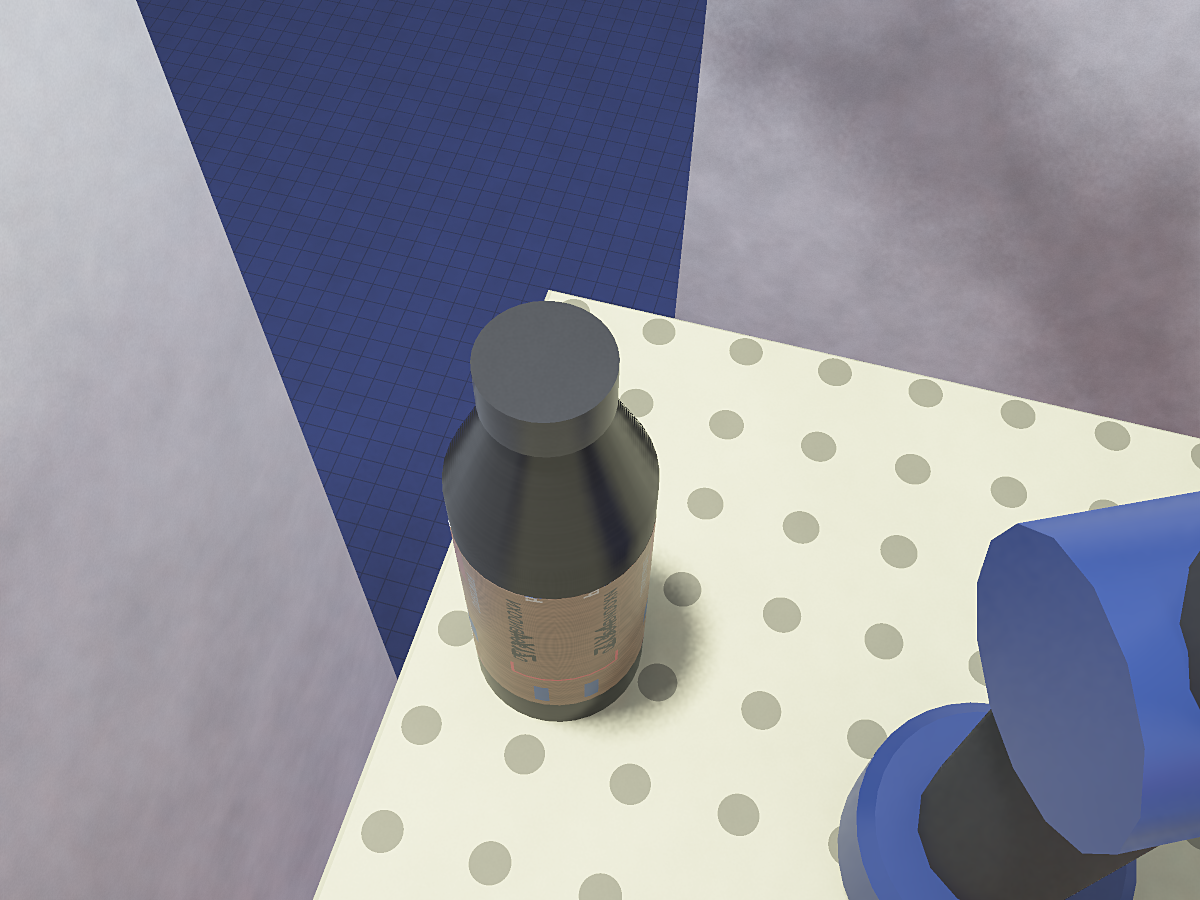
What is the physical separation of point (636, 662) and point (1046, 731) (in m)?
0.166

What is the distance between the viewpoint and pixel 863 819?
307 mm

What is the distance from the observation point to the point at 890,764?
31.2 cm

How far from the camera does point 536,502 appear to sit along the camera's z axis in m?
0.254

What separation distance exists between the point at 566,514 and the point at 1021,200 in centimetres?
65.2

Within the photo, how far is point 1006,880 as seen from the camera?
269mm

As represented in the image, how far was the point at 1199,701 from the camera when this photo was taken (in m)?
0.170

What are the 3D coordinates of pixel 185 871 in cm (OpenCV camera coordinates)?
(-20.9, 21.2, 60.2)

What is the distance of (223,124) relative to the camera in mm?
1754

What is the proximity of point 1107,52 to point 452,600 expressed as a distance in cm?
54.9

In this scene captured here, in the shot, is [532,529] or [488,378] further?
[532,529]

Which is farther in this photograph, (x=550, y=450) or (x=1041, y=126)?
(x=1041, y=126)

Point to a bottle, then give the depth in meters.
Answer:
[552,513], 0.255 meters

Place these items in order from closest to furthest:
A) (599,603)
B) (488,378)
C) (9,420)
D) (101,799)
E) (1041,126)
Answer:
1. (488,378)
2. (599,603)
3. (9,420)
4. (101,799)
5. (1041,126)

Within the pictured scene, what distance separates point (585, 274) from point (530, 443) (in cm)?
139.5

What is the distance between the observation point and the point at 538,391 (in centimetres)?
23.6

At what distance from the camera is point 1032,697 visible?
20.4 cm

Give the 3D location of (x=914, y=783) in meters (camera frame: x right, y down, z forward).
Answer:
(0.081, 0.086, 0.310)
